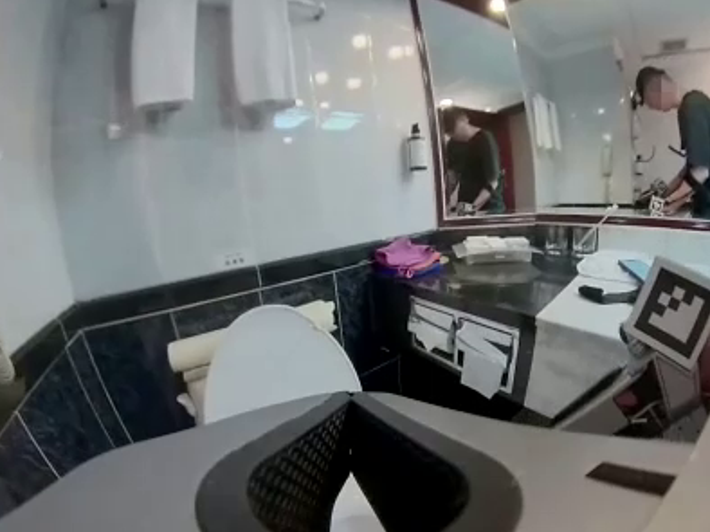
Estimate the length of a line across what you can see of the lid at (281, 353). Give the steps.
Actual size ≈ 27.7 cm
Edges: (207, 370), (338, 341)
Apparent size = √((338 - 207)² + (370 - 341)²) = 134 px
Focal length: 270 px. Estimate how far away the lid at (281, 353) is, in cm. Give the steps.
Distance = focal length × actual size / apparent size = 270 × 27.7 / 134 = 55.8 cm
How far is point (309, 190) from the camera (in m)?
0.75
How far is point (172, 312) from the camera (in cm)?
59.4
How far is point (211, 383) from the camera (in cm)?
46.1
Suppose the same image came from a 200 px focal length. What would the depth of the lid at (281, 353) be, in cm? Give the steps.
Distance = focal length × actual size / apparent size = 200 × 27.7 / 134 = 41.3 cm
